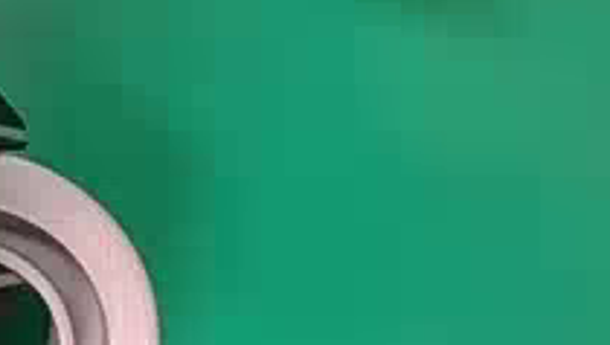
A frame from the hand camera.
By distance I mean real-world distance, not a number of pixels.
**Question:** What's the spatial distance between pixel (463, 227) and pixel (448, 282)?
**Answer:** From pixel (463, 227) to pixel (448, 282) it is 2.9 cm.

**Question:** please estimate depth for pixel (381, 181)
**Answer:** Pixel (381, 181) sits 29.1 cm from the camera.

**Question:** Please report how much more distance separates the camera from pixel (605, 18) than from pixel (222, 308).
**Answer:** Along the optical axis, pixel (605, 18) is offset behind pixel (222, 308) by 13.0 cm.

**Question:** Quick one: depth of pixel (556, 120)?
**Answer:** The range from the camera to pixel (556, 120) is 35.6 cm.

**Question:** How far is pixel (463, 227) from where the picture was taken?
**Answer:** Pixel (463, 227) is at a depth of 31.8 cm.

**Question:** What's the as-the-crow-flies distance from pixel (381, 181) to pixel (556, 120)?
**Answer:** The distance separating pixel (381, 181) and pixel (556, 120) is roughly 12.6 cm.

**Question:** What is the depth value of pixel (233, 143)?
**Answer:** Pixel (233, 143) is at a depth of 25.3 cm.

